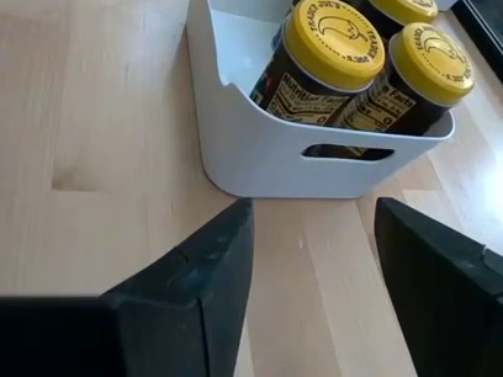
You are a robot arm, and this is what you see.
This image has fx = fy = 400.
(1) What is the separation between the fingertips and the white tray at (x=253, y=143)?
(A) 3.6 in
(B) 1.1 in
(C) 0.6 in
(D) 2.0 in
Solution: A
